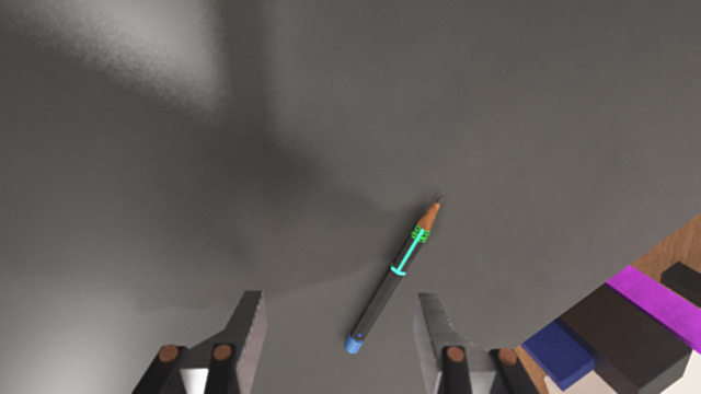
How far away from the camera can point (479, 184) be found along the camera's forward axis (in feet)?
0.528

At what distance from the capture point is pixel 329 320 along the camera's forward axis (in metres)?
0.169

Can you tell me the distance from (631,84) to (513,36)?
8.4 cm

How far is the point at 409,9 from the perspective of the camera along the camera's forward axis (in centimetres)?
10.9

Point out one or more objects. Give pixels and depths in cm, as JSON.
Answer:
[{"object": "pencil", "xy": [392, 278], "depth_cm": 16.1}]

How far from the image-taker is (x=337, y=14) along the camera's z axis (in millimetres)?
102

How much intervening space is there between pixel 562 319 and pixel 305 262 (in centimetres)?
156.0

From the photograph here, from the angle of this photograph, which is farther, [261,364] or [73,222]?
[261,364]

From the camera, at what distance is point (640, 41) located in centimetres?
15.4

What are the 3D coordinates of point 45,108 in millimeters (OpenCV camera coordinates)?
(-78, -23, 88)

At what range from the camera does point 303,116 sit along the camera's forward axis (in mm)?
114

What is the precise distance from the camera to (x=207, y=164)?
11.0 cm

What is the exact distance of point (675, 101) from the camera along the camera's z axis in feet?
0.609

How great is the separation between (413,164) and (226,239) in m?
0.078

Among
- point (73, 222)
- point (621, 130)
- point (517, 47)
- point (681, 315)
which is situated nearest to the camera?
point (73, 222)

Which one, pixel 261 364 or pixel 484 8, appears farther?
pixel 261 364

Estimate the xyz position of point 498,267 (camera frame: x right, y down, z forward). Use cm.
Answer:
(8.7, 4.2, 20.2)

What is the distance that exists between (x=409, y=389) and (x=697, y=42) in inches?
10.01
